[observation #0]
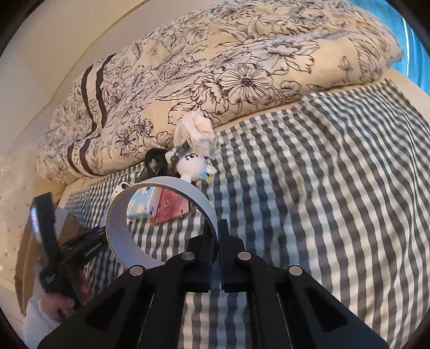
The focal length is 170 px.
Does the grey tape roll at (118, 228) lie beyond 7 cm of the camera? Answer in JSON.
{"answer": true}
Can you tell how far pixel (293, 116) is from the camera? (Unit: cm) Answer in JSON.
{"answer_cm": 22.1}
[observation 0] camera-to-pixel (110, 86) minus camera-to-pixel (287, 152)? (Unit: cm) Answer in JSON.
{"answer_cm": 27.3}
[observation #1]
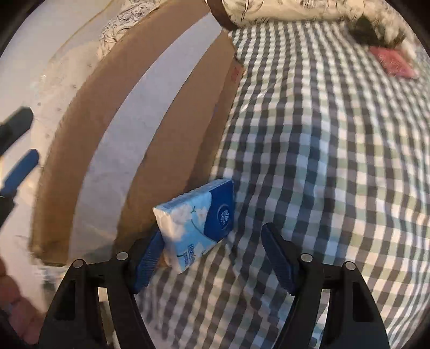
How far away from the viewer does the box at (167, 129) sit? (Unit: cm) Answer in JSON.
{"answer_cm": 11.0}
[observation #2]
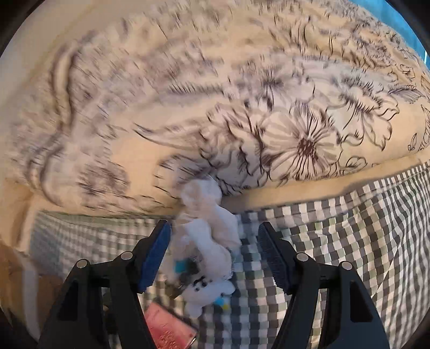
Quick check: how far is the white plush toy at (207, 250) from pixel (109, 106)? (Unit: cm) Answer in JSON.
{"answer_cm": 31.5}
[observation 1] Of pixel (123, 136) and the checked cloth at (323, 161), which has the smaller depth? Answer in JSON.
{"answer": "pixel (123, 136)"}
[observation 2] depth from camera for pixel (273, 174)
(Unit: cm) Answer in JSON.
{"answer_cm": 15.1}
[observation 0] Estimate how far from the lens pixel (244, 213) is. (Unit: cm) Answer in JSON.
{"answer_cm": 17.9}
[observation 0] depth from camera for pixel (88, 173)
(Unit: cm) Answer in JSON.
{"answer_cm": 40.1}
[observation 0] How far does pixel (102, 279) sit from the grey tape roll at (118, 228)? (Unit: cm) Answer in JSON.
{"answer_cm": 18.5}
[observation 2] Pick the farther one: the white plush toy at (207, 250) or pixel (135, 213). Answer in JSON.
{"answer": "pixel (135, 213)"}
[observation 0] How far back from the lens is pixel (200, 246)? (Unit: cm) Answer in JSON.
{"answer_cm": 9.2}
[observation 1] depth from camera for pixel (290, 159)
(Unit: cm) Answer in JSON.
{"answer_cm": 12.3}
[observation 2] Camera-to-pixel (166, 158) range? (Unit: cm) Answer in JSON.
{"answer_cm": 16.1}
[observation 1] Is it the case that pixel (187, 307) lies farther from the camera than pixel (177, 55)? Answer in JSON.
{"answer": true}
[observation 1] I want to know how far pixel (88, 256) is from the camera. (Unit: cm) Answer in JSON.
{"answer_cm": 7.1}
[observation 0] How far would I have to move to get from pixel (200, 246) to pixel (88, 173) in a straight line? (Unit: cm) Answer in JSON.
{"answer_cm": 49.2}
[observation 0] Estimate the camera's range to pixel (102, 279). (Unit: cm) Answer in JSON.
{"answer_cm": 19.8}
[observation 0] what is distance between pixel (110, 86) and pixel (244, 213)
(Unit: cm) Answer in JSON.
{"answer_cm": 65.8}
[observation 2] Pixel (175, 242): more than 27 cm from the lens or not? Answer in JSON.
{"answer": false}
